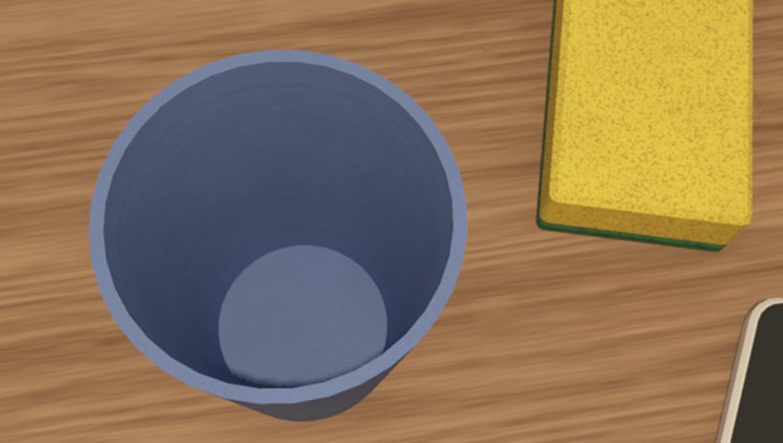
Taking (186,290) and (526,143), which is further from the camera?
(526,143)

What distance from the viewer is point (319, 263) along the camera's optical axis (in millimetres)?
314

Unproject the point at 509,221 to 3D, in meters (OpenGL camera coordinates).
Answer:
(0.037, 0.000, -0.324)

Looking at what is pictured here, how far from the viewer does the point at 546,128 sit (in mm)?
330

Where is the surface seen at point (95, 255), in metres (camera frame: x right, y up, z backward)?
(-0.062, -0.007, -0.215)

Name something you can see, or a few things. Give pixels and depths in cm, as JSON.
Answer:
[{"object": "cup", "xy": [279, 231], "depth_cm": 30.5}]

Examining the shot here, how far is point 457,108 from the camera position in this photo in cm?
33.8

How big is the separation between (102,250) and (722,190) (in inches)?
7.05

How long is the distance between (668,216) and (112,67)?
184 mm

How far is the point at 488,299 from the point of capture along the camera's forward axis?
1.035ft

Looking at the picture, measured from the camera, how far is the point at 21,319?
0.31m

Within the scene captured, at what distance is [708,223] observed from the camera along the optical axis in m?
0.30

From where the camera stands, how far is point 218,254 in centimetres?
29.2

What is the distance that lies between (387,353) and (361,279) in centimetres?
10.4

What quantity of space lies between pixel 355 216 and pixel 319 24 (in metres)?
0.09

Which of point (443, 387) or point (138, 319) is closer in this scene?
point (138, 319)

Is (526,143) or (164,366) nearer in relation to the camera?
(164,366)

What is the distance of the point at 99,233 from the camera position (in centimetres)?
21.7
